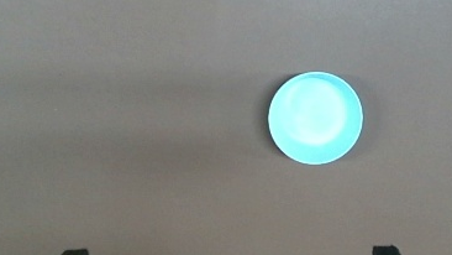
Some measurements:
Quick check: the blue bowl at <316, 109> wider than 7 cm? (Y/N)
Y
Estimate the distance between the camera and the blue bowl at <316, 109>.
Approx. 64.1 cm
